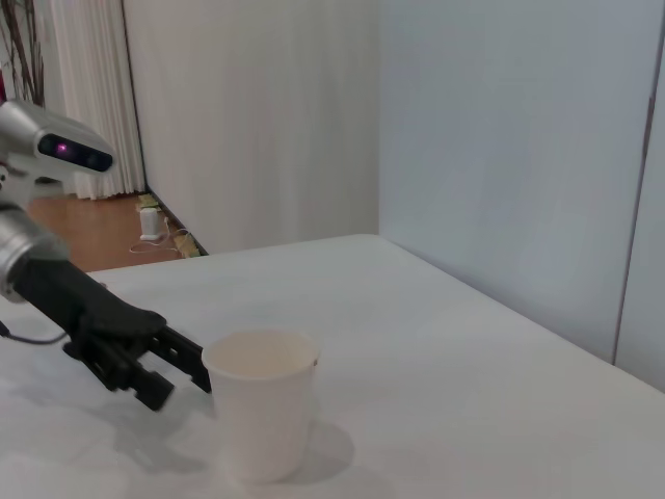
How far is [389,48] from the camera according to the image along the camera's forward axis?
763 mm

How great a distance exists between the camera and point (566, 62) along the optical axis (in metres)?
0.514

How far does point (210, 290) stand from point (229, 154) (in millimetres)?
1051

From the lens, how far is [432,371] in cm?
51.5

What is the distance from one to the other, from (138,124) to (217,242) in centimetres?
125.3

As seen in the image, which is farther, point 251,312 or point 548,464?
point 251,312

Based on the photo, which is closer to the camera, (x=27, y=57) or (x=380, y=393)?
(x=380, y=393)

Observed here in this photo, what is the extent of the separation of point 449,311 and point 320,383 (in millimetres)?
179

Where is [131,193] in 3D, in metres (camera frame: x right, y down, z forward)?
(-1.053, -0.289, 3.200)

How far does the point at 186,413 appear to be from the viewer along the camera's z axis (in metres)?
0.466

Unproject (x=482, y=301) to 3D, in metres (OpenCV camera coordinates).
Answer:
(0.145, 0.052, 0.640)

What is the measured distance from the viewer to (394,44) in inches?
29.57

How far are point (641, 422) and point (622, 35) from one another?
0.910 feet

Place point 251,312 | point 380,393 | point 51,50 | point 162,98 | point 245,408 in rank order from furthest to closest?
point 51,50 → point 162,98 → point 251,312 → point 380,393 → point 245,408

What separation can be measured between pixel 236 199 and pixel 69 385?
1.206 m

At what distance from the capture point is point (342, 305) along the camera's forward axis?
642mm

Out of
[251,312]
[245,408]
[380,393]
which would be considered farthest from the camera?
[251,312]

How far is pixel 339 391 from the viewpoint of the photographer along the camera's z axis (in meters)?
0.489

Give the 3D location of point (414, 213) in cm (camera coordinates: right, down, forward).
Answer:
(9.1, -4.6, 76.8)

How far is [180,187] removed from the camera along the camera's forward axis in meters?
2.299

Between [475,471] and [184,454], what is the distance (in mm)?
190

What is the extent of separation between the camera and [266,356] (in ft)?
1.335

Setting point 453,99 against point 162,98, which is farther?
point 162,98
